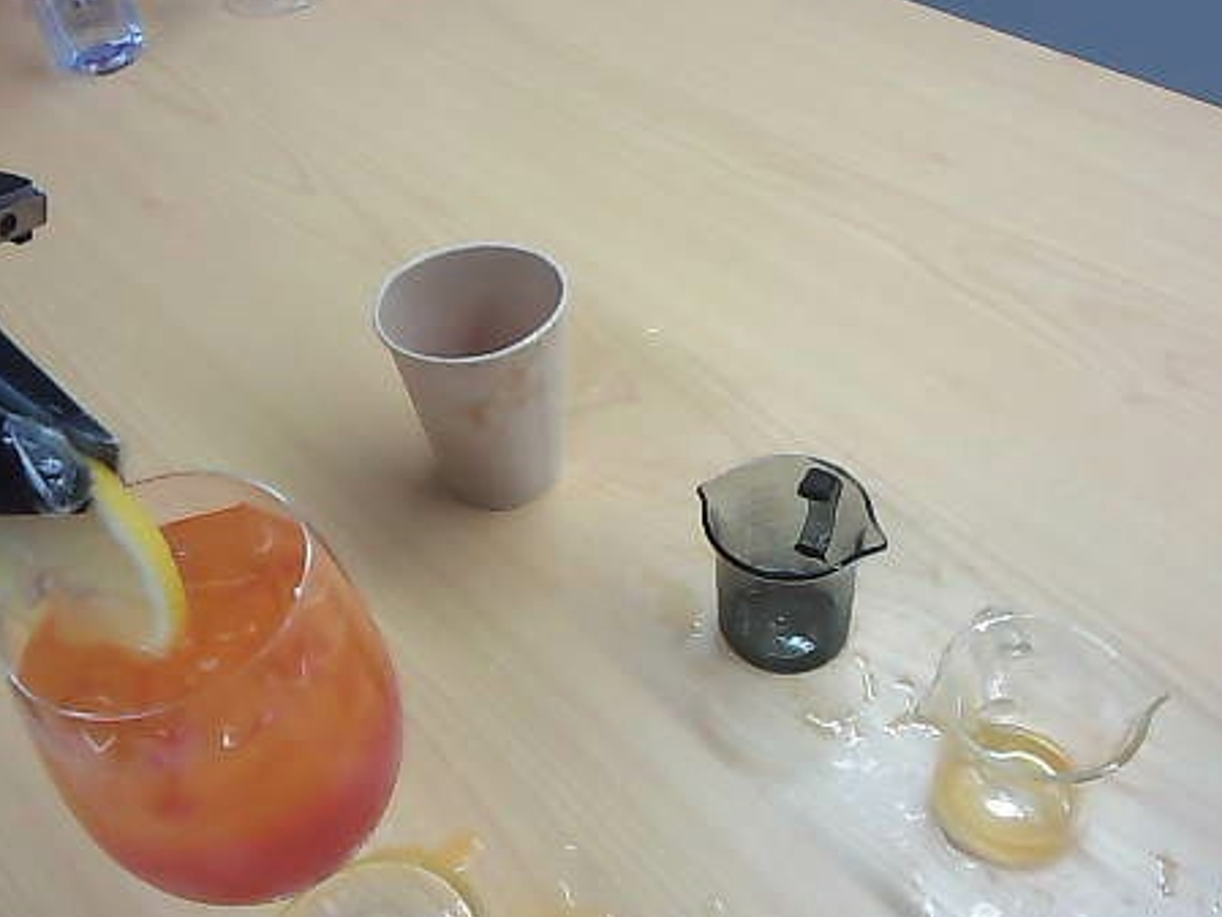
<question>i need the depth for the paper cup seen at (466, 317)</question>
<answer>513 mm or so.</answer>
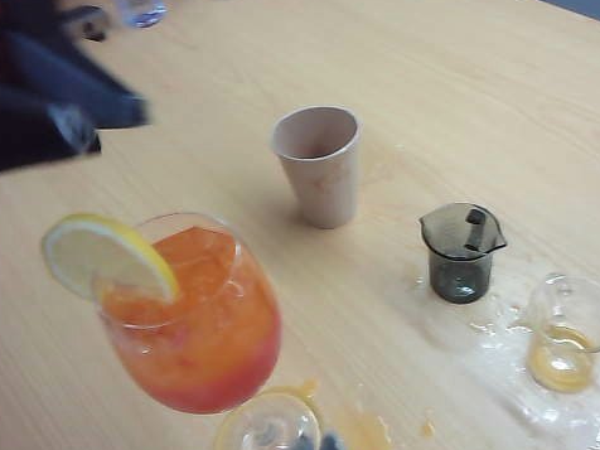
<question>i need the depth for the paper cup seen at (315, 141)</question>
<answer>514 mm or so.</answer>
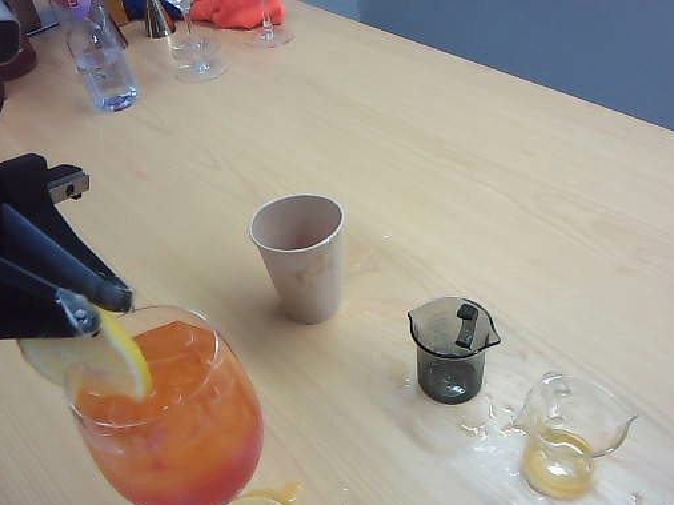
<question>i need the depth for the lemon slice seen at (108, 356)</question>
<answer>240 mm or so.</answer>
